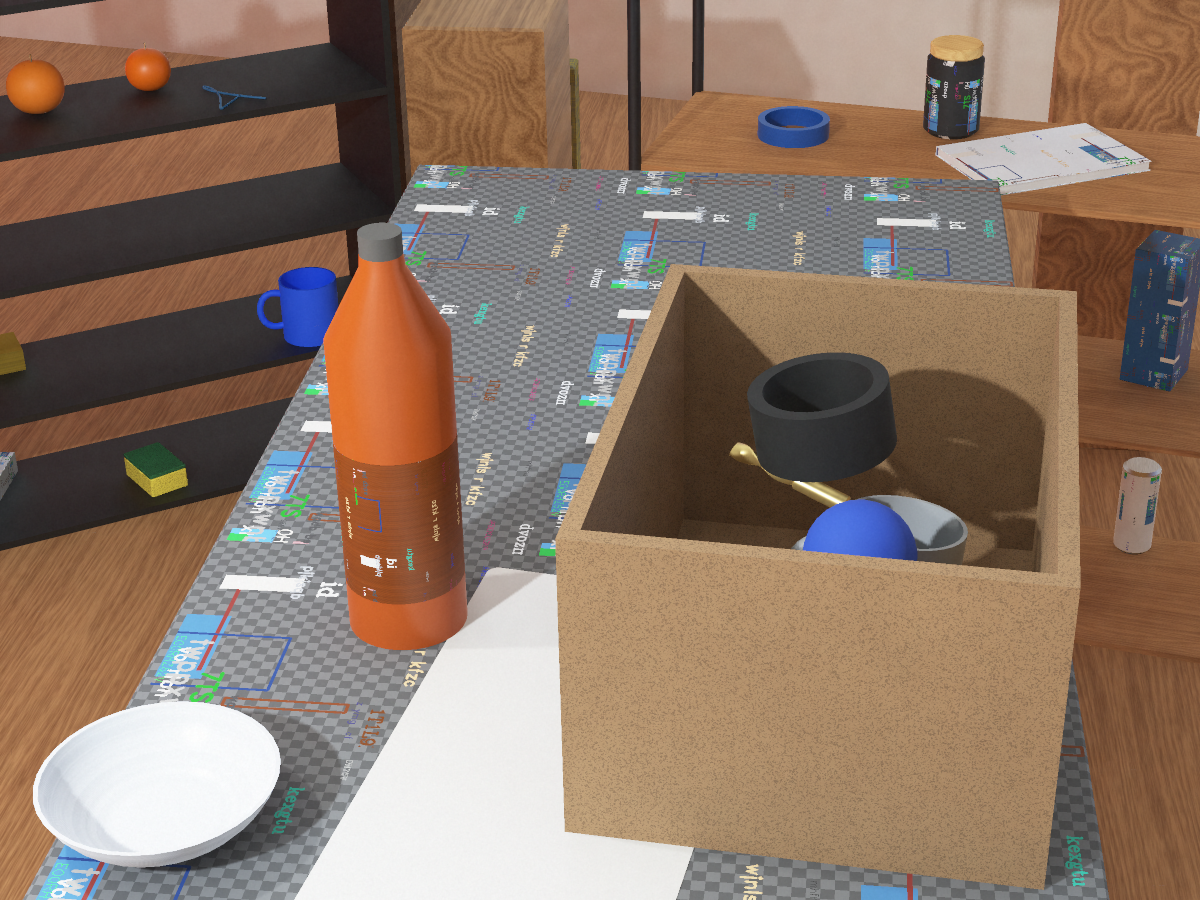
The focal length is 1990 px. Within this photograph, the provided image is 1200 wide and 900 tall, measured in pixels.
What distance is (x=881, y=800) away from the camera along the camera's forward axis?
1207 millimetres

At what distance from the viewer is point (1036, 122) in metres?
2.639

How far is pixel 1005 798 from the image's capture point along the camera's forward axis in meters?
1.187

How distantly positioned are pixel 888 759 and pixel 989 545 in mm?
400

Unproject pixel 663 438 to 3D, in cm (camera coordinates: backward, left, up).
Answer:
(-145.7, -4.7, 0.8)

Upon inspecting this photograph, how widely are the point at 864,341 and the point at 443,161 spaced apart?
4.990 feet

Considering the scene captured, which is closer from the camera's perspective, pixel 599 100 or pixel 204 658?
pixel 204 658

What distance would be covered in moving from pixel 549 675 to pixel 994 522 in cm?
37.8

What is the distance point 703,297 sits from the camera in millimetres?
1498

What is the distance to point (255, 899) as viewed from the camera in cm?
122.0

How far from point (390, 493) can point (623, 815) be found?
0.945 ft

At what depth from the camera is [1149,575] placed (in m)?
2.787

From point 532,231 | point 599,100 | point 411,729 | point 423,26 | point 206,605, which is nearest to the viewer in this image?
point 411,729

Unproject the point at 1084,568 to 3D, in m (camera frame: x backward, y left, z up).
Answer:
(-2.806, -0.684, -0.167)

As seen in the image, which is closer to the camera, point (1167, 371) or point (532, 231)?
point (532, 231)

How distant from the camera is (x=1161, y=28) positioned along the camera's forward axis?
278.5 centimetres

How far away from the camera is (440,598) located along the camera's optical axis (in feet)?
4.720
